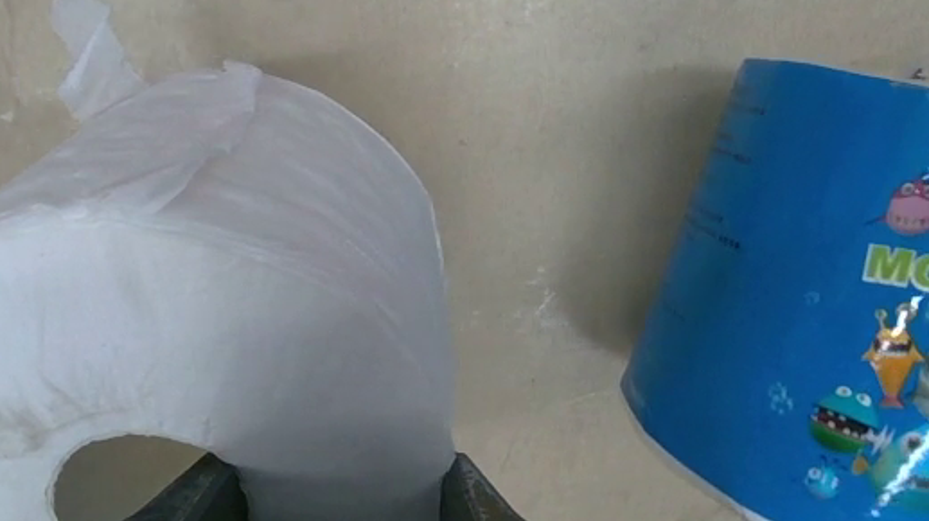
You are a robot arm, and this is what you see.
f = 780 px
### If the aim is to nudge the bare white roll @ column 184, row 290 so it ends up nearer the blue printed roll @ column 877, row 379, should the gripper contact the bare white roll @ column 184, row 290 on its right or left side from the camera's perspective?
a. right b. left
b. left

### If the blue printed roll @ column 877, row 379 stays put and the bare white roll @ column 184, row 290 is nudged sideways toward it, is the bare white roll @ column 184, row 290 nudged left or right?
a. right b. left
a. right

